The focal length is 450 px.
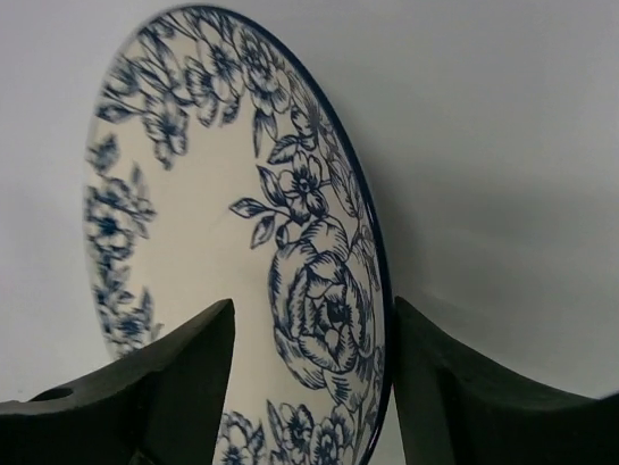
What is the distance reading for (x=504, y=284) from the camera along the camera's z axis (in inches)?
5.29

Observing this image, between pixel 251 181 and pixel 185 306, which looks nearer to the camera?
pixel 251 181

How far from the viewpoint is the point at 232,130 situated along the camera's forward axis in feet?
0.563

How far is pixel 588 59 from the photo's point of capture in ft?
0.380

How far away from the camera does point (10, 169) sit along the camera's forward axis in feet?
1.052

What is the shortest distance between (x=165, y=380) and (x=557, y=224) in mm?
109

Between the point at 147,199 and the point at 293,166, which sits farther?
the point at 147,199

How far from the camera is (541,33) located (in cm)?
12.2

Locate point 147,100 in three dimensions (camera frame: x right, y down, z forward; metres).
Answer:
(-0.068, -0.055, 0.192)

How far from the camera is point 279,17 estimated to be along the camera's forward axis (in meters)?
0.172

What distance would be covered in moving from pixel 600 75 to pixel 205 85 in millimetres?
130

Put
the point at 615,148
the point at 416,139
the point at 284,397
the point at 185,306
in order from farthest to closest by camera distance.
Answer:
1. the point at 185,306
2. the point at 284,397
3. the point at 416,139
4. the point at 615,148

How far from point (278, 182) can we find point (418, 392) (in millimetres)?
90

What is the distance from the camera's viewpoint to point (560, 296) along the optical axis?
4.94 inches

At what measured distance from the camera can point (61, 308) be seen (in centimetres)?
30.3

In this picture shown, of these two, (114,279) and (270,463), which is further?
(114,279)

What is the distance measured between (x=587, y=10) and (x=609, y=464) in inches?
4.71

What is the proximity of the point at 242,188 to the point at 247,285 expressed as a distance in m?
0.039

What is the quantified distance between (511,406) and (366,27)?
0.132 metres

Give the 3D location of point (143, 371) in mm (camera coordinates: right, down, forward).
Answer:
(-32, 27, 86)

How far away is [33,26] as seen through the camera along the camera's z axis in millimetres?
281

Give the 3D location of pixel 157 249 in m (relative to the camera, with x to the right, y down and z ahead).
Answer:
(-0.071, 0.008, 0.212)

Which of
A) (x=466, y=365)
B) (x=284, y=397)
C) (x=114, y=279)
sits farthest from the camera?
(x=114, y=279)
